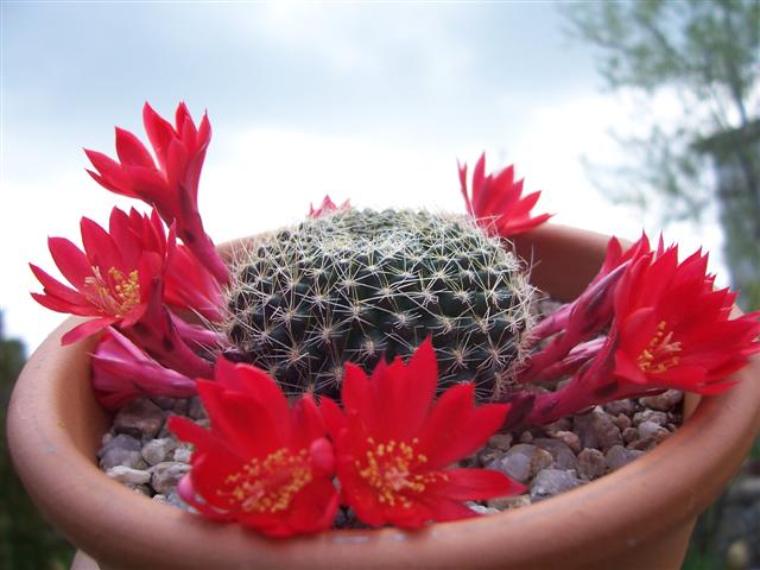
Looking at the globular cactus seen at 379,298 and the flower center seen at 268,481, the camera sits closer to the flower center.
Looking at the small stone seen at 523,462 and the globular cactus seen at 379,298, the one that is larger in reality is the globular cactus.
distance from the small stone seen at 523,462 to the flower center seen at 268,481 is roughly 6.7 centimetres
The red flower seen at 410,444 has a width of 3.3 centimetres.
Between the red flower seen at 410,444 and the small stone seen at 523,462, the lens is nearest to the red flower.
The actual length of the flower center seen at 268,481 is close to 1.6 centimetres.
